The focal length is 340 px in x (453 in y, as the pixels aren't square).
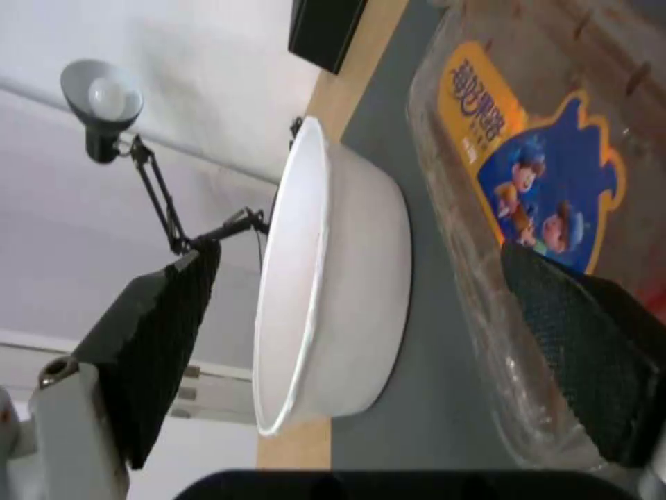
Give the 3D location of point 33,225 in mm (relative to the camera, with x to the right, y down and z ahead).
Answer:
(-808, -44, 906)

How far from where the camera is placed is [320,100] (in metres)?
0.715

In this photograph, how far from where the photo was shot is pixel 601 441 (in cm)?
8.0

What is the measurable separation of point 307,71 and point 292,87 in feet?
0.170

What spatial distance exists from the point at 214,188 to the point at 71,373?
3.324 feet

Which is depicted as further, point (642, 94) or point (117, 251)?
point (117, 251)

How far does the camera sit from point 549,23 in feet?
0.597

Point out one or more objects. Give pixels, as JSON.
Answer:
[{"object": "top tray", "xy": [549, 160]}]

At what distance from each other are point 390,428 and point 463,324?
100 millimetres

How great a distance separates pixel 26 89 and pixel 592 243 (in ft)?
3.589

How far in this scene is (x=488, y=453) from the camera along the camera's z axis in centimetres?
18.9

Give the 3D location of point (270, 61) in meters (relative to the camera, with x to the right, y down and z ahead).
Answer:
(-0.141, -0.318, 0.767)

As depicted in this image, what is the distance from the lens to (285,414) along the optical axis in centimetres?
24.2

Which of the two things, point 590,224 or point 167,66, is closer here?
point 590,224

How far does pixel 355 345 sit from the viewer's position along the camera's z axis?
0.824ft

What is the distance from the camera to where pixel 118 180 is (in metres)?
0.927

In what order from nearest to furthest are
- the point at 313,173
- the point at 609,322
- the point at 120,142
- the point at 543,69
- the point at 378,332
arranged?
the point at 609,322, the point at 543,69, the point at 378,332, the point at 313,173, the point at 120,142

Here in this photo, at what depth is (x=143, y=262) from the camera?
0.983 meters
